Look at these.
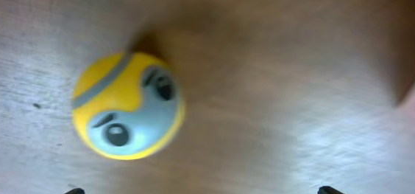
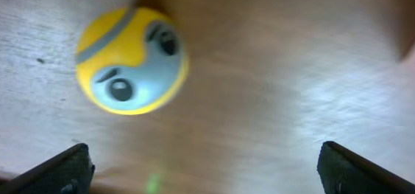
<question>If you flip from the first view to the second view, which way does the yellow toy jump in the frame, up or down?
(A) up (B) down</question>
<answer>(A)</answer>
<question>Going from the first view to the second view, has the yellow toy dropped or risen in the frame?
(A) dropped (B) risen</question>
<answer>(B)</answer>
